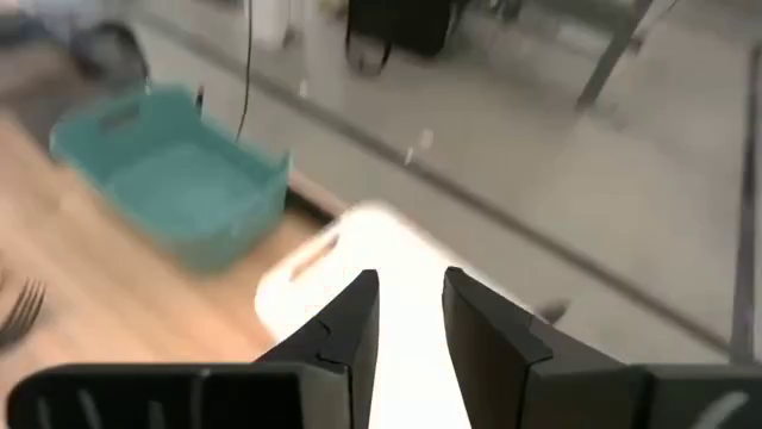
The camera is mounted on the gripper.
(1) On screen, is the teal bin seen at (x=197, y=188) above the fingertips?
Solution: yes
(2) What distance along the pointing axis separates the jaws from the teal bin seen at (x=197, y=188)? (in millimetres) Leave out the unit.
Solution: 317
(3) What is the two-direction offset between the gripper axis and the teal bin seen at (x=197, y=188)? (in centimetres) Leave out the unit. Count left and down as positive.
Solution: 21.4, 6.8
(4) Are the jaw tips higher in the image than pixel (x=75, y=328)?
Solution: yes
